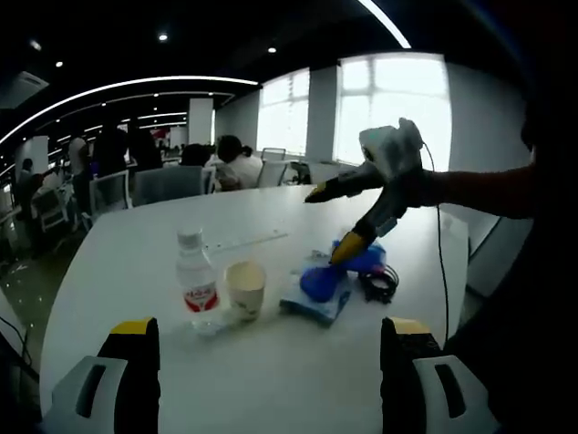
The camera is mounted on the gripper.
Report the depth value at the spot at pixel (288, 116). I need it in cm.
340.3 cm
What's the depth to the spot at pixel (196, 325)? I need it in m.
0.254 m
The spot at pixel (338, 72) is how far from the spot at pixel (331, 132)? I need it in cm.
101.8 cm
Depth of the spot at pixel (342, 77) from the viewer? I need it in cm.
230.5 cm
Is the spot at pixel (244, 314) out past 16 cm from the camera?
yes
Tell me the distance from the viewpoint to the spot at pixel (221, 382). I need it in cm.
17.9 cm
